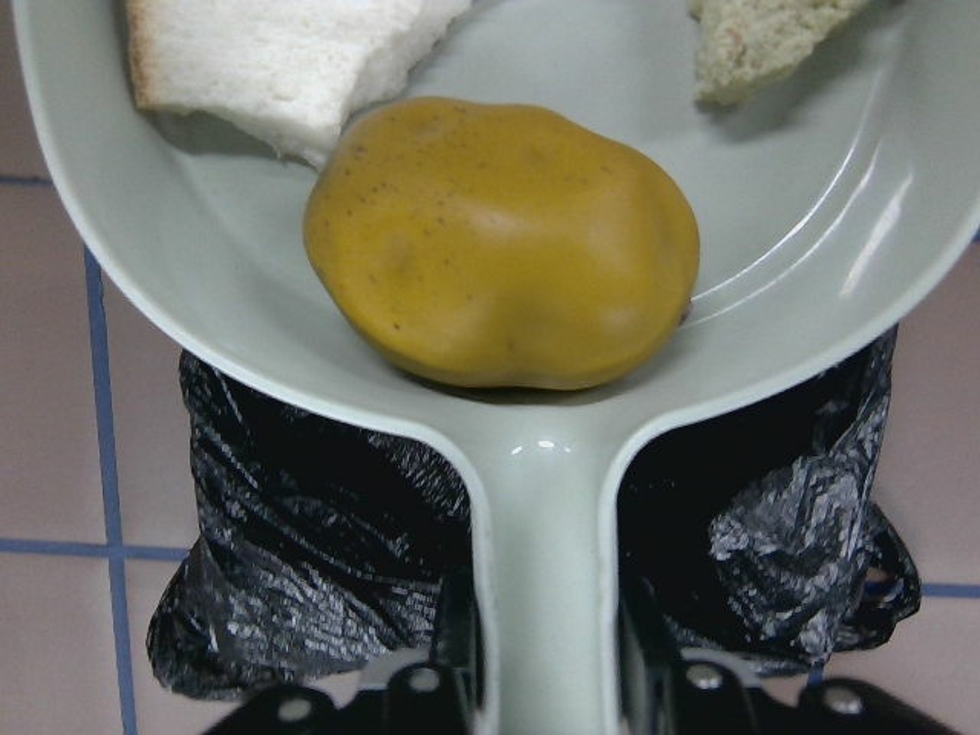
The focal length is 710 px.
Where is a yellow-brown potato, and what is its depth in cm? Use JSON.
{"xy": [501, 245], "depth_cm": 15.5}
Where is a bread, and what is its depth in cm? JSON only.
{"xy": [280, 68], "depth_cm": 19.1}
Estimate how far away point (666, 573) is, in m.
0.37
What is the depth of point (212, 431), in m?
0.35
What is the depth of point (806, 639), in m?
0.36
